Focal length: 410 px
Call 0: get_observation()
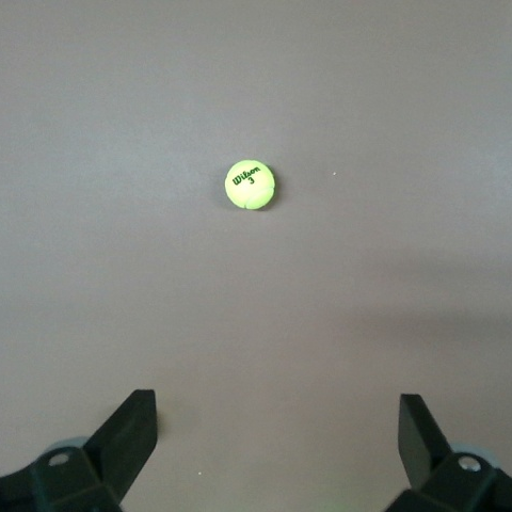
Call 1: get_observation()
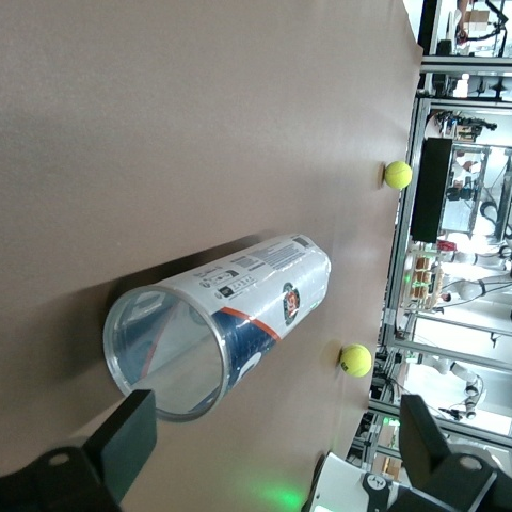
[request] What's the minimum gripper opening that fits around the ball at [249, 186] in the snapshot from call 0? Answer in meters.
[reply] About 0.070 m
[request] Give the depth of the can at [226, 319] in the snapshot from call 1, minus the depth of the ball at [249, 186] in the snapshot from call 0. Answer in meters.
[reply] -0.343 m
